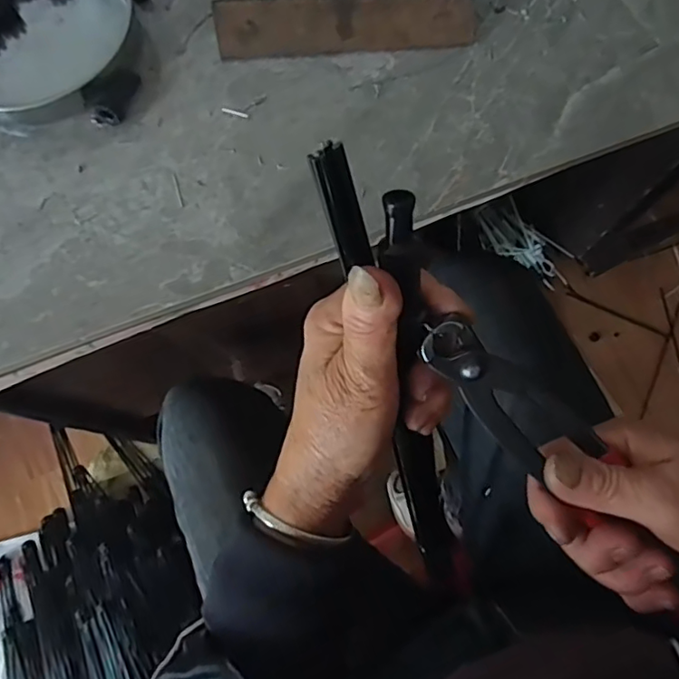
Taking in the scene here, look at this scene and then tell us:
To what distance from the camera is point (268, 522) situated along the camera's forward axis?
0.275 m

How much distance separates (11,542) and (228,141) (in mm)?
1024

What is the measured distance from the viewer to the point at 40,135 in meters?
0.390

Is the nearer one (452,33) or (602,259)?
(452,33)

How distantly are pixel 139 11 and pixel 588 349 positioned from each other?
1.035 metres

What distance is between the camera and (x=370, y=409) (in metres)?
0.252

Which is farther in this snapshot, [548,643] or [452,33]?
[452,33]

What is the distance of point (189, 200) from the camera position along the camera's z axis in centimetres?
37.4

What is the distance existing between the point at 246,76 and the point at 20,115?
15.4 cm

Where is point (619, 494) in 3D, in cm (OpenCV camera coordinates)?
(12.5, 6.9, 25.1)

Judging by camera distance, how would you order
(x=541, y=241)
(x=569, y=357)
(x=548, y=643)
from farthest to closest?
(x=541, y=241) → (x=569, y=357) → (x=548, y=643)

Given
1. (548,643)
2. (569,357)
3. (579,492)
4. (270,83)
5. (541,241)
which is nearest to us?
(579,492)

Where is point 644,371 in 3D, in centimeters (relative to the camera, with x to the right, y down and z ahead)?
(63.4, 6.5, 114.9)

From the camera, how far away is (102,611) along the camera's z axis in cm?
86.4

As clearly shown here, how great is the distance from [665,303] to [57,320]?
1.214m

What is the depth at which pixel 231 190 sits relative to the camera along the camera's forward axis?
14.78 inches

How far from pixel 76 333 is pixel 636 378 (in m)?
1.109

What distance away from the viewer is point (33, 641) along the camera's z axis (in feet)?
3.288

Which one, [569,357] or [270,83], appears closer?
[270,83]

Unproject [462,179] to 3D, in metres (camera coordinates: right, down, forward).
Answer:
(0.084, -0.109, 0.374)

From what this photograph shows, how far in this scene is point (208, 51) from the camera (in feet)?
1.331

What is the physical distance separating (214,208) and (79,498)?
776 mm

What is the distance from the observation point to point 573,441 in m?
0.266
